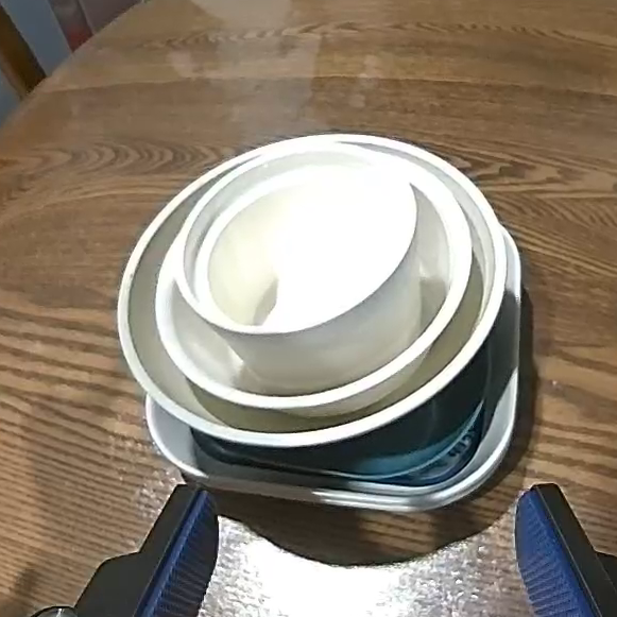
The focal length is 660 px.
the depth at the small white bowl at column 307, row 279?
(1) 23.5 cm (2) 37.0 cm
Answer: 1
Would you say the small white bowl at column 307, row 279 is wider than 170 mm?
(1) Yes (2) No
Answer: 2
